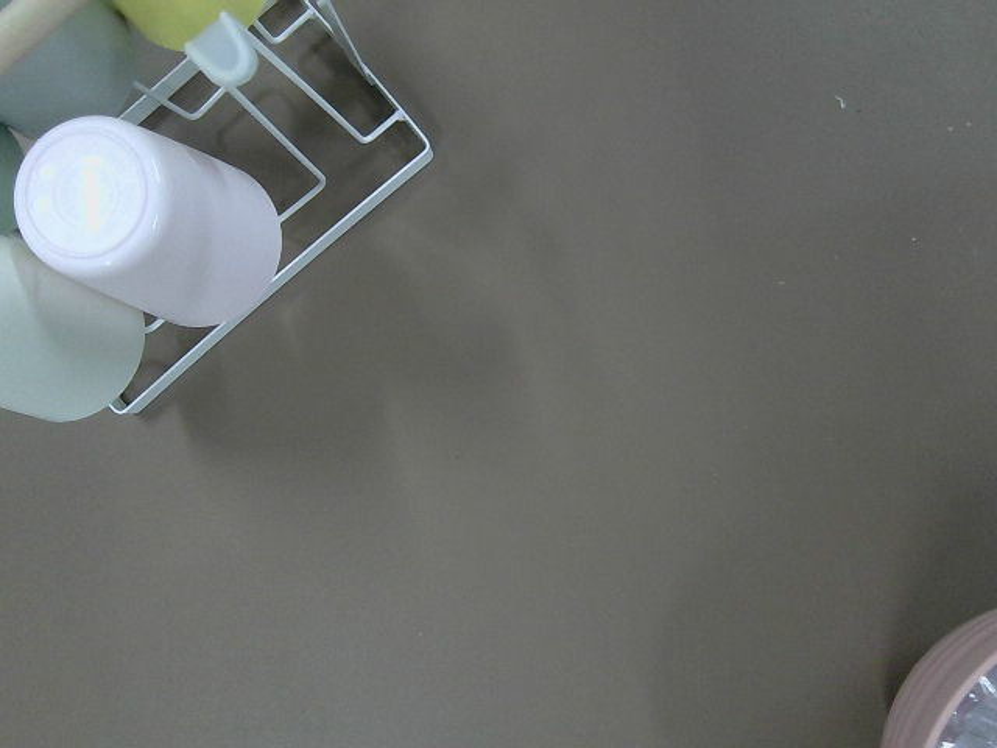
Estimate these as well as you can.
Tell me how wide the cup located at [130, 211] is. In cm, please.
5.9 cm
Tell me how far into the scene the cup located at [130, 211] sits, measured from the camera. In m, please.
0.241 m
